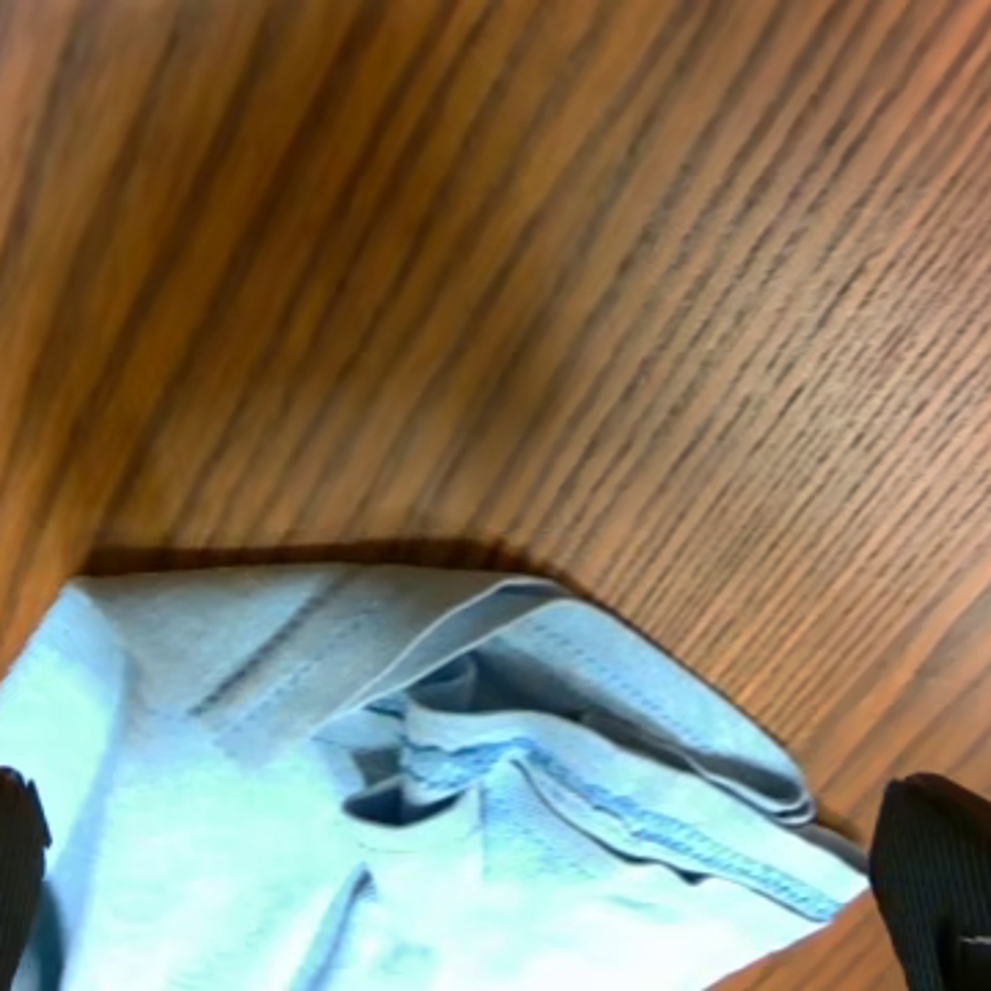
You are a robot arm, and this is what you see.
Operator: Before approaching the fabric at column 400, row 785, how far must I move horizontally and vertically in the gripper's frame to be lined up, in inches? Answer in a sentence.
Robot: It's 0.4 inches left and 1.5 inches down in the gripper's frame.
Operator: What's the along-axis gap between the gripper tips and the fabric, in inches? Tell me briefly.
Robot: Still 1.8 inches.
